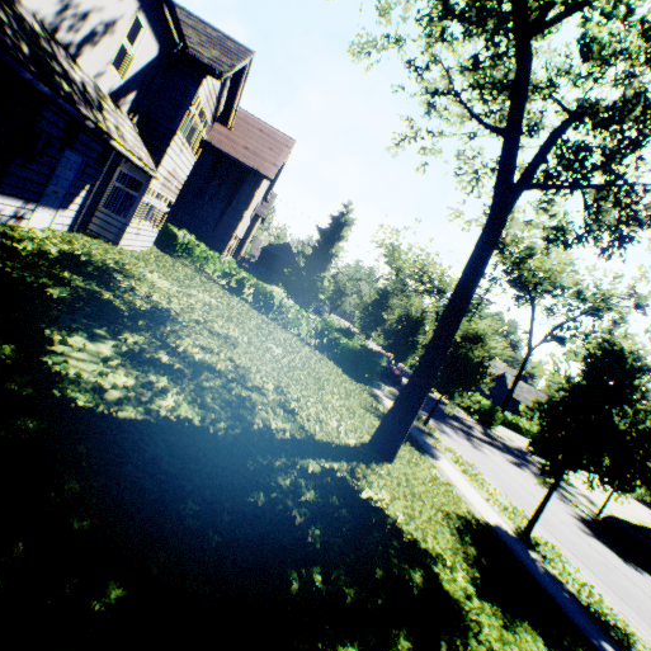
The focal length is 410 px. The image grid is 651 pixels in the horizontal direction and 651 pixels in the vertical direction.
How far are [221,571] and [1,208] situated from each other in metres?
9.15

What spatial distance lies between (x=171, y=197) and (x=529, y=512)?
1911cm

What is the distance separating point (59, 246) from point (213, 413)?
597 cm

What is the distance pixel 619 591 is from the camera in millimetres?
13432

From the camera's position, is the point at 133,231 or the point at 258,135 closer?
the point at 133,231

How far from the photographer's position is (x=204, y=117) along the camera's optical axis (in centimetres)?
1655

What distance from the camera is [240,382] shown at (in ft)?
27.5

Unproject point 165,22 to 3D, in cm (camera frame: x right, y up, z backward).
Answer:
(-458, 866, -1084)

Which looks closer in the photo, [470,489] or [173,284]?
[173,284]

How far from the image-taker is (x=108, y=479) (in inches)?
145

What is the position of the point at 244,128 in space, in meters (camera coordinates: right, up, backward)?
(-5.86, 14.06, -27.91)

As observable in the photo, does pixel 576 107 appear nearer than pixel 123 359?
No

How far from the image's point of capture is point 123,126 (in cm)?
1032

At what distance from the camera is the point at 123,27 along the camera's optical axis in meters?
9.11

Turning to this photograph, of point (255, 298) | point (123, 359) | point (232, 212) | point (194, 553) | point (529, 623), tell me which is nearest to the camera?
point (194, 553)

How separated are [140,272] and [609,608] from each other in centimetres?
1566

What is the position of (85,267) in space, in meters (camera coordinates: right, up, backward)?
(-5.51, 1.34, -8.87)

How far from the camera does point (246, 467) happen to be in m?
5.46

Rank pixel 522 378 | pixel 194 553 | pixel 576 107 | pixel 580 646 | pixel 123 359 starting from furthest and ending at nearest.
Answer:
pixel 522 378, pixel 576 107, pixel 580 646, pixel 123 359, pixel 194 553

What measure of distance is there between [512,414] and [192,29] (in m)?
51.5

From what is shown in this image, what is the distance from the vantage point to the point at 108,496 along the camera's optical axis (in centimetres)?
338

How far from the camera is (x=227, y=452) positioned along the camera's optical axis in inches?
220

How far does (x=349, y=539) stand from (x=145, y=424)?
3.13 meters
